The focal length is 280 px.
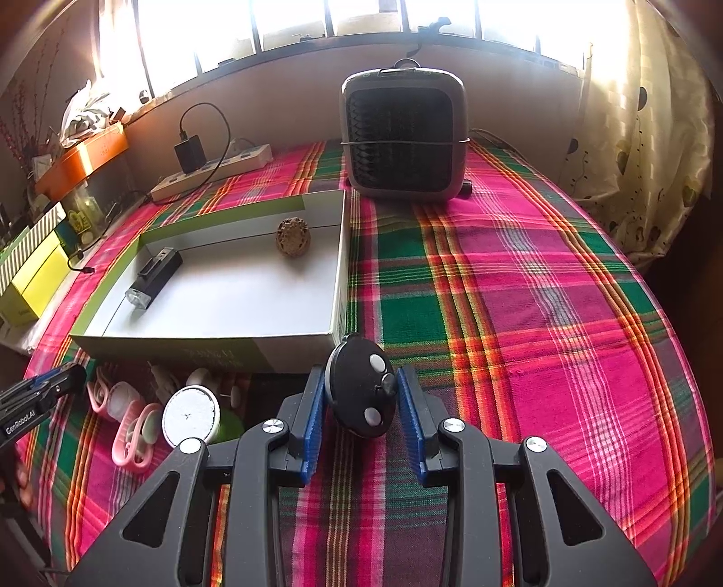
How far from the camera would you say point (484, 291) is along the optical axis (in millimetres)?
174

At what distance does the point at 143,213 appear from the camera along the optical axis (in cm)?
39.7

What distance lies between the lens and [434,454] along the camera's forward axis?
0.071 meters

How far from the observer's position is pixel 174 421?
0.100 metres

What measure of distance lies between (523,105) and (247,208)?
22.23 inches

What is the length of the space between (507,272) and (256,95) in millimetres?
536

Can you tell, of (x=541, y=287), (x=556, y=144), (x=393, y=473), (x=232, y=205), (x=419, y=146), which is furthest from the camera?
(x=556, y=144)

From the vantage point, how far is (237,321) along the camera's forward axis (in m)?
0.178

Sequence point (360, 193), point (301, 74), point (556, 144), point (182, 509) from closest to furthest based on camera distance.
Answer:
point (182, 509) < point (360, 193) < point (301, 74) < point (556, 144)

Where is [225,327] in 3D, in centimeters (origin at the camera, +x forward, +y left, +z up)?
(17.6, 9.2, -1.6)

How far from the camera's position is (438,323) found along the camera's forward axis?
0.162m

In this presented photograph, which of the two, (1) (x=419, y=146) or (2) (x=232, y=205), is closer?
(1) (x=419, y=146)

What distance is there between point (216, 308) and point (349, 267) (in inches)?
4.14

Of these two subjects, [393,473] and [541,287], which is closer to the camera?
[393,473]

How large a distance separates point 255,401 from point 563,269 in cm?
24.0

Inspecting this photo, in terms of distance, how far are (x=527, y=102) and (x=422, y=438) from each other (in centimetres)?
63.6

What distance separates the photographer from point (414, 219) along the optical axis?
23.9cm

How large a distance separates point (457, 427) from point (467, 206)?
23.5 centimetres

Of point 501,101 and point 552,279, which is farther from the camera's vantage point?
point 501,101

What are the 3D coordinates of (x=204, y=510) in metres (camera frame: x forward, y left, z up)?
(0.050, 0.041, -0.055)

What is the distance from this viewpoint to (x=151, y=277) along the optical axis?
0.201 meters

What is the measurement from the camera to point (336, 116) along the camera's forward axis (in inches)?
17.58

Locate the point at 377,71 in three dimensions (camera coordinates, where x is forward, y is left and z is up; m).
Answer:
(0.182, -0.016, 0.205)
